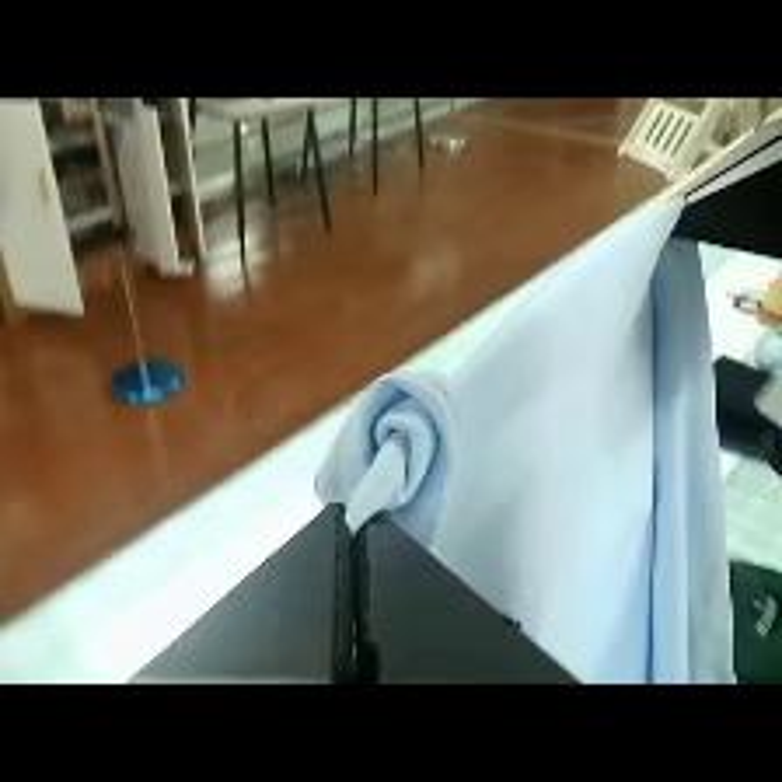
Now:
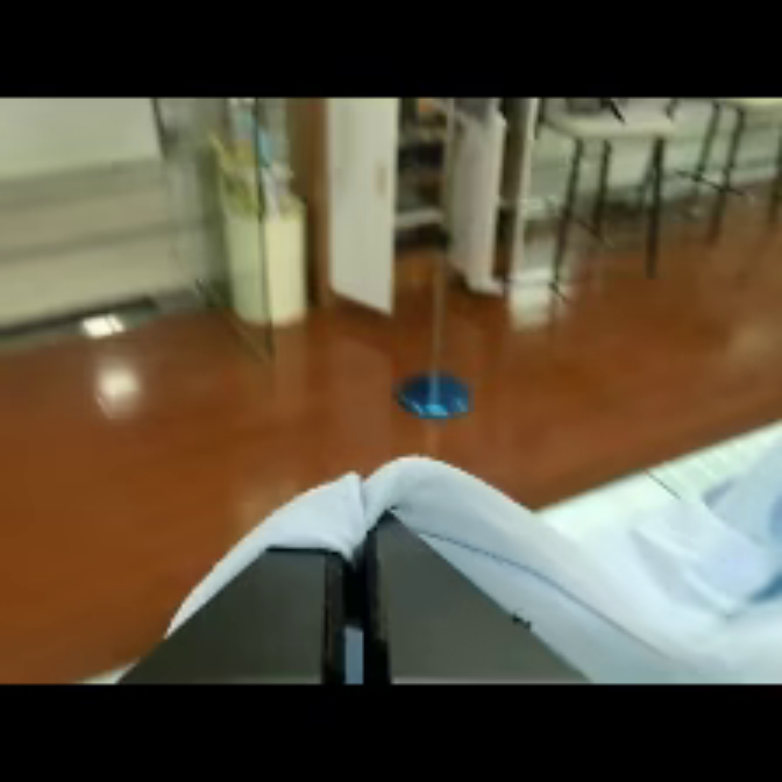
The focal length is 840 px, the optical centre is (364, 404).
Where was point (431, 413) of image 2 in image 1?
[145, 398]
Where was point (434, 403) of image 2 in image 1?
[147, 388]
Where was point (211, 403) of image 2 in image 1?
out of view
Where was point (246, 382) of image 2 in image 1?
out of view
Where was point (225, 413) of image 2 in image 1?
out of view
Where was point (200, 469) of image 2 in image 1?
out of view
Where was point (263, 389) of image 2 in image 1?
out of view
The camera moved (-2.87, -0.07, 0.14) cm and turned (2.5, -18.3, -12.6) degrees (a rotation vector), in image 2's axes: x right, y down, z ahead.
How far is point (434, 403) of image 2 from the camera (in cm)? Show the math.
In image 1: (147, 388)
Lens distortion: small
Without the rotation = (147, 388) rotated by (-2.5, 18.3, 12.6) degrees = (422, 408)
Shift in x = 422 - 434 = -12 px
Pixels from centre = 422 - 364 = 58 px
Depth = (focal length * move right - pixels from centre * move ahead) / shift = (840 * (-2.87) - 58 * 0.14) / (-12) = (-2410.8 - 8.12) / (-12) = -2418.92 / (-12) = 201.6 cm
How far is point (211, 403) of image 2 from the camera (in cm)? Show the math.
In image 1: out of view, so can't triangulate
Depth ~ 196.0 cm
